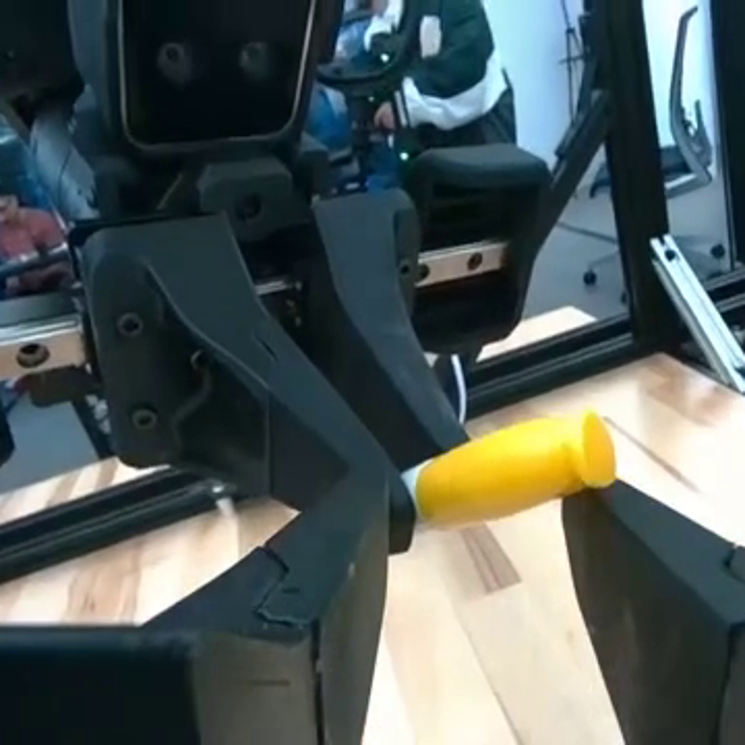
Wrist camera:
the yellow-capped marker vert. offset from the gripper axis, wrist cam: Up: 1.6 cm.
lateral move to align with the yellow-capped marker: Right: 0.6 cm.
sensor-to-yellow-capped marker distance: 8.7 cm.
